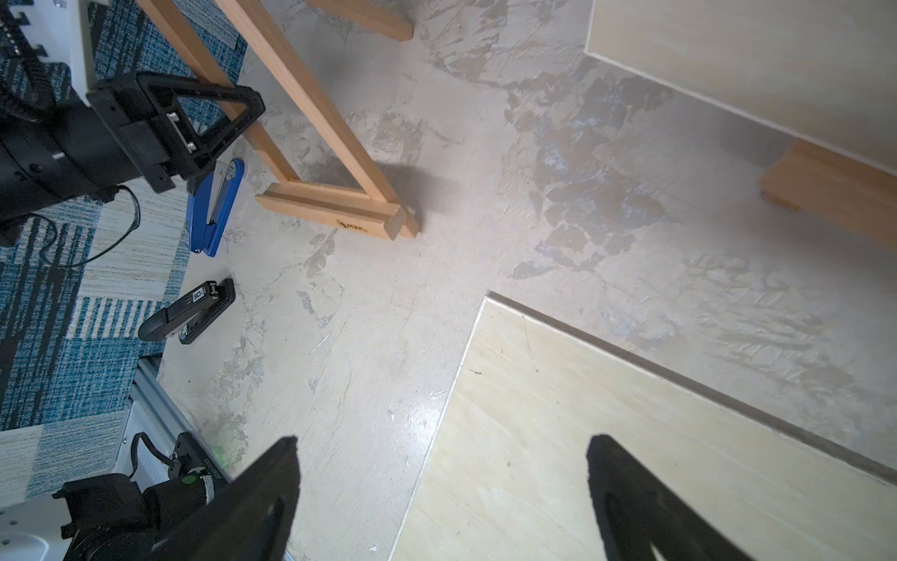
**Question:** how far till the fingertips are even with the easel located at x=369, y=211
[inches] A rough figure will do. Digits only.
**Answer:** 8

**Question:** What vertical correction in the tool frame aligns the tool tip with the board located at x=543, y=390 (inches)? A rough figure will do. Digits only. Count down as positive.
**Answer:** +4

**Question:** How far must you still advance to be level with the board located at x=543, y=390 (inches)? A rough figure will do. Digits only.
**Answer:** 5

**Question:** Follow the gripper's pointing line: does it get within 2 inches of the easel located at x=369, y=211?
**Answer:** nope

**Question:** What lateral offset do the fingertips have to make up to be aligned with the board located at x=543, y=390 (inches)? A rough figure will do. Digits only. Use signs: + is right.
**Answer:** +3

